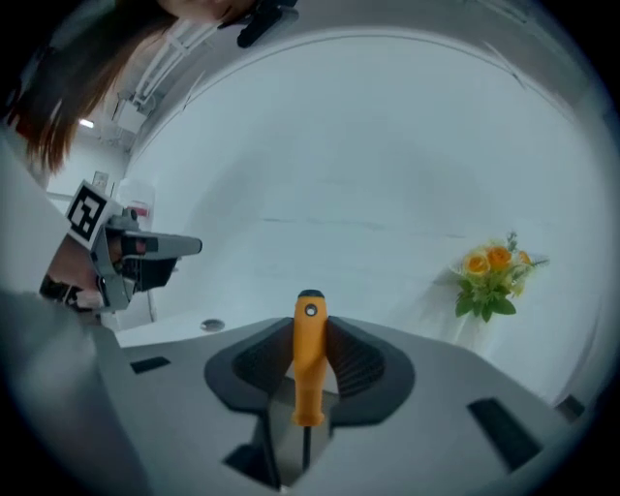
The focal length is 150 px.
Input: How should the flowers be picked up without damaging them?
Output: Grip them gently by the stems or base and avoid squeezing the petals.
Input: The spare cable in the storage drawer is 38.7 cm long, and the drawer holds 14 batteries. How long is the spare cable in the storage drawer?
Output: 38.7 cm
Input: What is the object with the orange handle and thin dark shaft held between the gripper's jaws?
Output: It appears to be a screwdriver.
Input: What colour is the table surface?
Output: White
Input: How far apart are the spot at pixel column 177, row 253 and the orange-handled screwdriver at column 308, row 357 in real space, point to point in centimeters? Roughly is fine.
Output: 20
